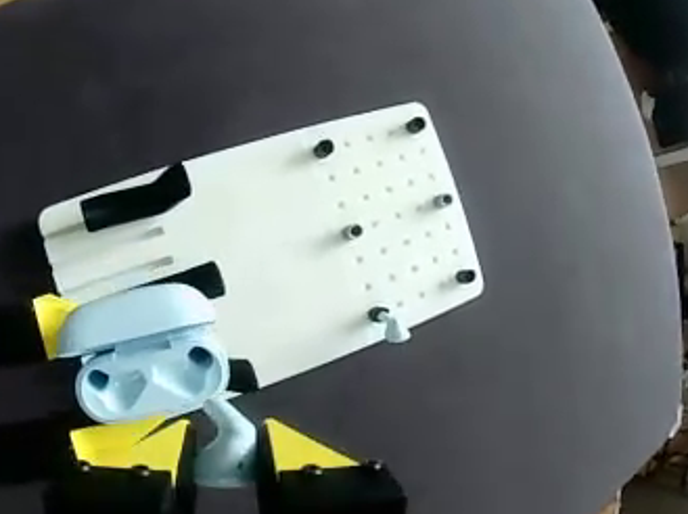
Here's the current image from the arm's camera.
Input: The spot at (452, 232): less than 0.2 m from camera?
Output: No.
Input: Please report the distance between the lens and the spot at (199, 375). Tell me briefly.
Output: Depth: 0.131 m.
Input: Which is farther out, the spot at (243, 345) or the spot at (452, 469)? Answer in a sentence.
Output: The spot at (452, 469) is the farther one.
Input: camera distance: the spot at (471, 387) less than the spot at (168, 145)?
Output: No.
Input: What is the distance between the camera and the spot at (419, 318)? Answer in a sentence.
Output: It's roughly 0.326 m from the lens.
Input: what is distance between the spot at (452, 232) and the spot at (471, 387)
Answer in a sentence.
Output: The distance is about 0.127 m.
